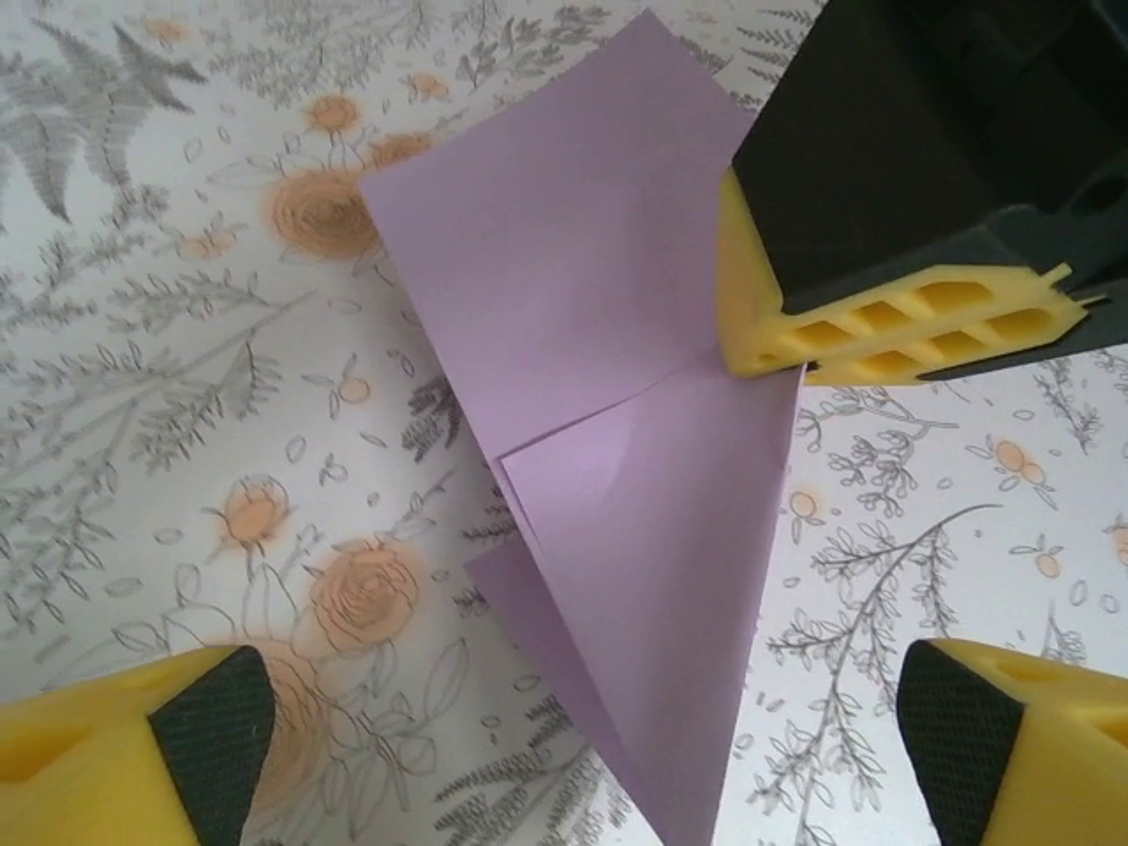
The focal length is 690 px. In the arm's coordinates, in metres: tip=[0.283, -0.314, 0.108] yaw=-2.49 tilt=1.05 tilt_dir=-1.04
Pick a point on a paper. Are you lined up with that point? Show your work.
Paper: pixel (561, 300)
Spot straight below the gripper: (507, 766)
Error right in the image ≈ 0.002 m
Error up in the image ≈ 0.102 m
Image right, in the arm's axes = (cos(yaw), sin(yaw)) = (cos(-2.49), sin(-2.49)) = (-0.795, -0.606)
Image up, in the arm's axes = (-sin(yaw), cos(yaw)) = (0.606, -0.795)
Move = error right * image right + error up * image up = 0.002 * (-0.795, -0.606) + 0.102 * (0.606, -0.795) = (0.060, -0.082) m
Target = tip + move = (0.283, -0.314) + (0.060, -0.082) = (0.343, -0.396) m
Distance to move = sqrt(0.060^2 + (-0.082)^2) = 0.102 m
Lined up (within 0.02 m)? 0.102 >= 0.02, so no
